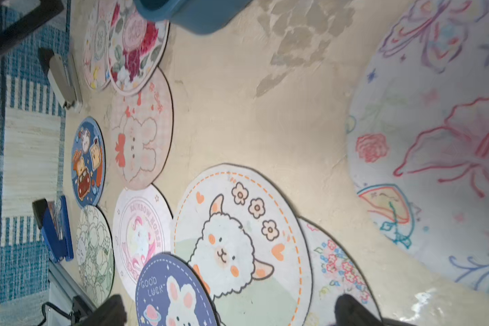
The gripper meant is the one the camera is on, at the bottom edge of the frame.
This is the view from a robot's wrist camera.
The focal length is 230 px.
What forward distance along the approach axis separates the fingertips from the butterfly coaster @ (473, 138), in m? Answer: 0.07 m
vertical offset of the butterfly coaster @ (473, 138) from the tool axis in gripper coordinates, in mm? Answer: Up 50 mm
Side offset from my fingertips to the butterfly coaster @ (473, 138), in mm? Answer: Right 138 mm
